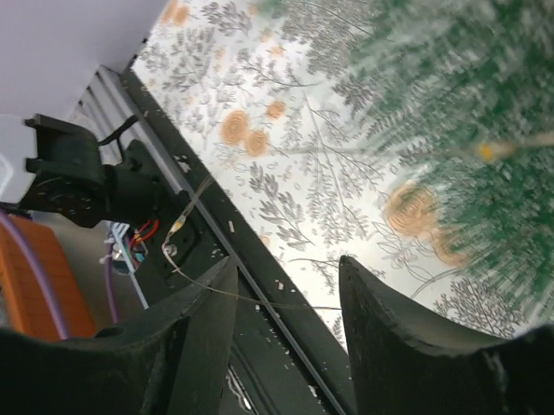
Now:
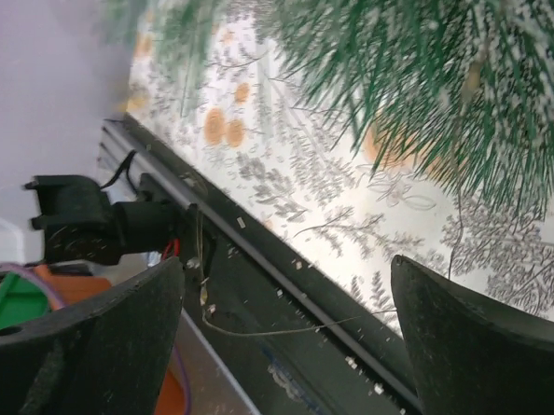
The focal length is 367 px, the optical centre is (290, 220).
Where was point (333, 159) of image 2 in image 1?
[351, 207]
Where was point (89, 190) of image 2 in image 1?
[90, 146]
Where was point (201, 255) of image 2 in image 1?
[180, 245]
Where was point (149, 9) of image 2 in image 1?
out of view
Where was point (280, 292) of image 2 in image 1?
[258, 306]
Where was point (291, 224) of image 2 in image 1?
[290, 249]
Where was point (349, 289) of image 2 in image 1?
[331, 326]
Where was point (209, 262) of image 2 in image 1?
[187, 254]
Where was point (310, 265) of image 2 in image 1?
[293, 290]
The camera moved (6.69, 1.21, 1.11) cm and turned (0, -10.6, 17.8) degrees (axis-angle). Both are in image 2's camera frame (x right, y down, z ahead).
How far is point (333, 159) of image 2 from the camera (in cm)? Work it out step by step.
Same point in image 1: (351, 207)
Lens distortion: small
Corrected for the turn = (351, 207) rotated by (0, 10.6, -17.8) degrees = (415, 177)
Parallax in x = 415 - 333 = 82 px
Pixels from centre = 415 - 290 = 125 px
Depth = (focal length * move right - pixels from centre * move ahead) / parallax = (367 * 6.69 - 125 * 1.11) / 82 = (2455.23 - 138.75) / 82 = 2316.48 / 82 = 28.2 cm
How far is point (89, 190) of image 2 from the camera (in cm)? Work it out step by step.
Same point in image 1: (90, 146)
Lens distortion: small
Corrected for the turn = (90, 146) rotated by (0, 10.6, -17.8) degrees = (158, 202)
Parallax in x = 158 - 89 = 69 px
Pixels from centre = 158 - 290 = -132 px
Depth = (focal length * move right - pixels from centre * move ahead) / parallax = (367 * 6.69 - (-132) * 1.11) / 69 = (2455.23 - (-146.52)) / 69 = 2601.75 / 69 = 37.7 cm
